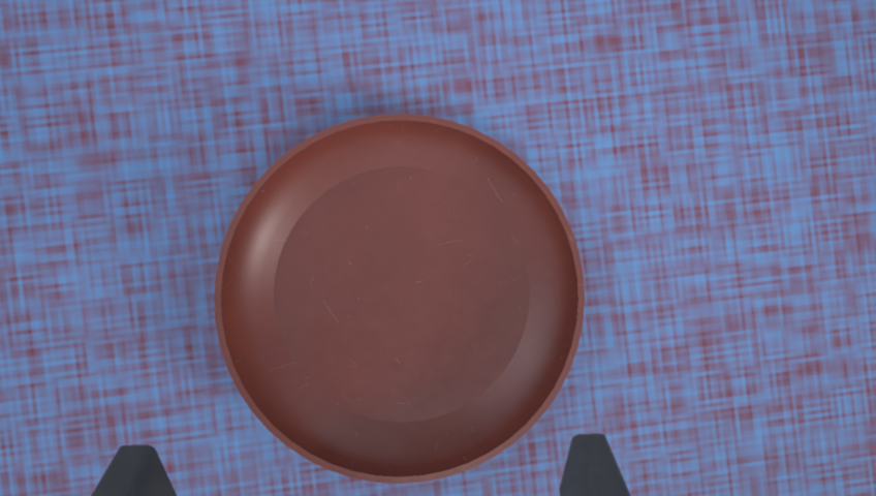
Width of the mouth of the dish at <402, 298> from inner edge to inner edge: 10.7cm
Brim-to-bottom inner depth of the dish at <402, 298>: 1.5cm
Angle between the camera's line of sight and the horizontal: 87°
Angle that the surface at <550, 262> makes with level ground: 43°
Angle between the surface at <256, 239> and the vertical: 45°
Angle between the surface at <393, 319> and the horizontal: 0°
